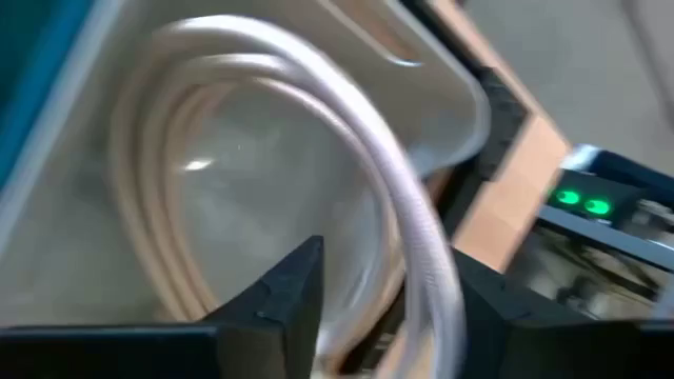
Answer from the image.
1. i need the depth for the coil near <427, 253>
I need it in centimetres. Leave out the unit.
7.7
